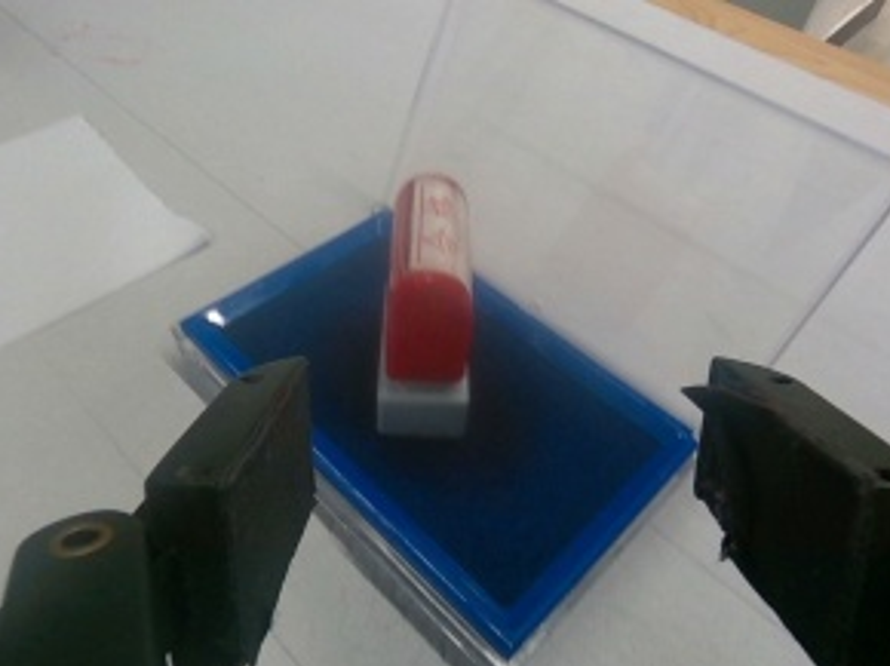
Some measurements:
the stamp depth estimate - 147mm
the stamp width - 20mm
the stamp end-to-end length - 66mm
